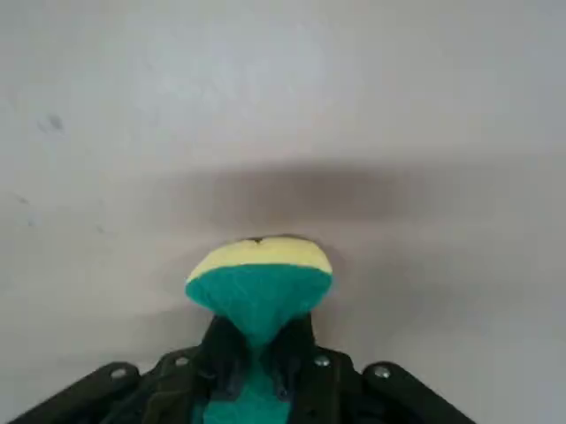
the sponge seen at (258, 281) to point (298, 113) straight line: 0.078 m
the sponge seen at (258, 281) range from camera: 0.132 m
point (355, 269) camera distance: 0.173 m
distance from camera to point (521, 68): 0.151 m
